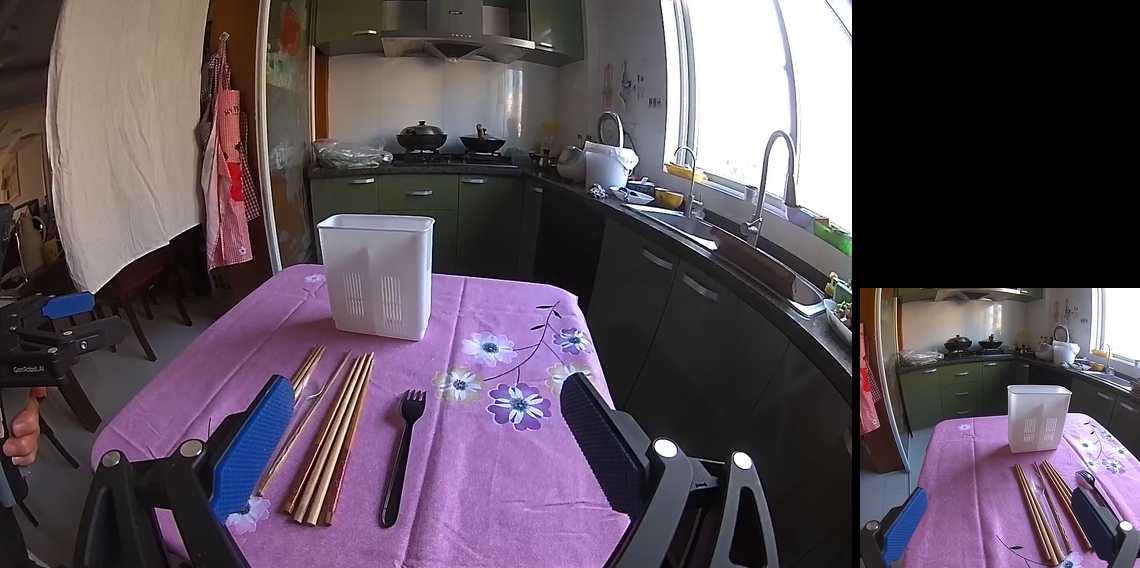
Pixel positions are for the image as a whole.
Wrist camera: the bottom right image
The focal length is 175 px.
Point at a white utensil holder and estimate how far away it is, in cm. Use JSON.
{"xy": [1038, 419], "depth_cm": 38.6}
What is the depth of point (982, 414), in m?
2.048
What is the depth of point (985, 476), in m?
0.367
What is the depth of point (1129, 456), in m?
0.411
